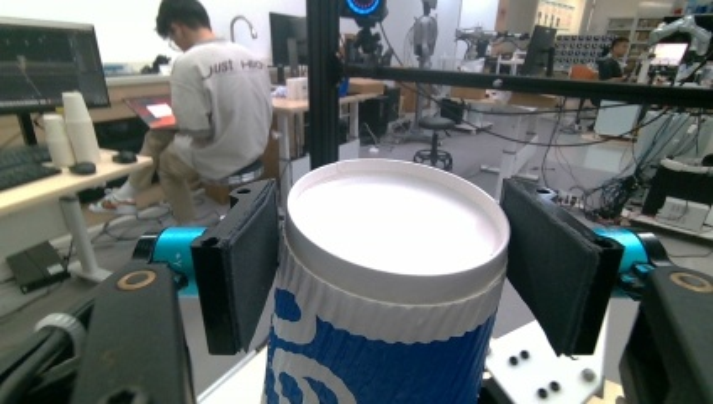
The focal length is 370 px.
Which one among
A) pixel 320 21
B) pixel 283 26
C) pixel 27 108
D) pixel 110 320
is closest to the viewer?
pixel 110 320

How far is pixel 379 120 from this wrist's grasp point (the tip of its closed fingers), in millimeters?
4087

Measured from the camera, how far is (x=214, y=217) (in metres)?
2.298

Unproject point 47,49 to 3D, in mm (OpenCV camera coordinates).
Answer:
(-1177, -579, 1381)

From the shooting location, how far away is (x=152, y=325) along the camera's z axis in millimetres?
56

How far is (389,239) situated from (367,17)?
1089 mm

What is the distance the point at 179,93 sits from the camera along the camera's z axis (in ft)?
4.777

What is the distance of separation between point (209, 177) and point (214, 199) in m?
0.995

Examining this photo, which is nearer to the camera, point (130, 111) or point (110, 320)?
point (110, 320)

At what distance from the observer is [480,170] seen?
335.5cm

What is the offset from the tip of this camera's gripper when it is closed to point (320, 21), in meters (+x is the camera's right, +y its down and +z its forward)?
(-0.117, -0.537, 0.953)

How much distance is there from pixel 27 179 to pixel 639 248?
5.059 feet

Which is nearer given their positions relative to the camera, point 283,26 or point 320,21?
point 320,21

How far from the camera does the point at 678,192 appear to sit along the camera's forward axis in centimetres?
220.4

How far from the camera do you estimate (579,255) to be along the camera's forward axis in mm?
72

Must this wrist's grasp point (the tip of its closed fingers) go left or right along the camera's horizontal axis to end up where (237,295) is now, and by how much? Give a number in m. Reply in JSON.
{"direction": "left", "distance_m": 0.034}

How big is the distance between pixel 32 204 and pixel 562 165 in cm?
375.8

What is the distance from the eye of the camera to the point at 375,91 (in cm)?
255.1

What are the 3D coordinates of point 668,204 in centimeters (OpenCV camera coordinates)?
(192.8, 1.8, 223.9)

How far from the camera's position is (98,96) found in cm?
154.9

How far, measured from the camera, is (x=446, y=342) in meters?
0.079

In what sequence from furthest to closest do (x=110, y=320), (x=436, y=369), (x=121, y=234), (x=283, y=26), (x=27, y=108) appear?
(x=283, y=26) > (x=121, y=234) > (x=27, y=108) > (x=436, y=369) > (x=110, y=320)

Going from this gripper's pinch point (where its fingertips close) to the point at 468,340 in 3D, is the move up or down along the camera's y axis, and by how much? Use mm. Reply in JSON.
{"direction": "down", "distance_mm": 24}

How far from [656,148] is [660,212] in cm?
44.1

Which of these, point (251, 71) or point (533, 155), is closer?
point (251, 71)

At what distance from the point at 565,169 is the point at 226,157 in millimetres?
3032

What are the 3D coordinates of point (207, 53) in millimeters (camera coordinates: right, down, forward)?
(-598, -596, 1456)
